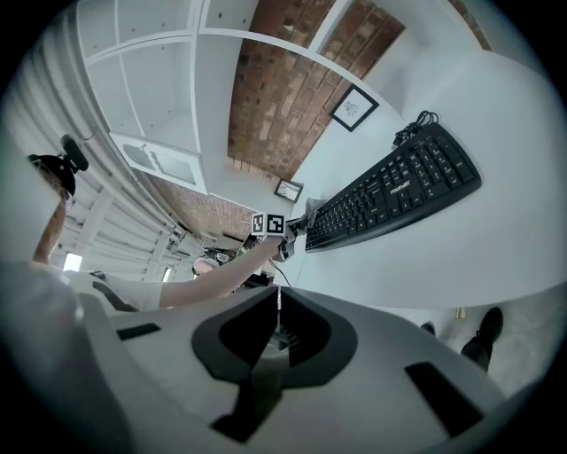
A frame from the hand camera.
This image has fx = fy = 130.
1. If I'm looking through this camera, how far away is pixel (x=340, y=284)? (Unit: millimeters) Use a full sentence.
Pixel (x=340, y=284) has a depth from the camera of 269 mm.
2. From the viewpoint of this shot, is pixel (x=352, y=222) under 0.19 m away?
No
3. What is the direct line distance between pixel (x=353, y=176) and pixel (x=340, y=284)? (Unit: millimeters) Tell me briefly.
Straight-line distance, pixel (x=353, y=176) to pixel (x=340, y=284): 292 mm.
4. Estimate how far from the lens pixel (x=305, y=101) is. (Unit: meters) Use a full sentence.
Pixel (x=305, y=101) appears at a camera distance of 0.448 m.
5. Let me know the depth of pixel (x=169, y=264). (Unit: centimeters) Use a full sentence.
From the viewpoint of this photo, pixel (x=169, y=264) is 304.3 cm away.
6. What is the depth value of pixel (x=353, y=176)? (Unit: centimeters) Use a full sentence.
Pixel (x=353, y=176) is at a depth of 35.1 cm.
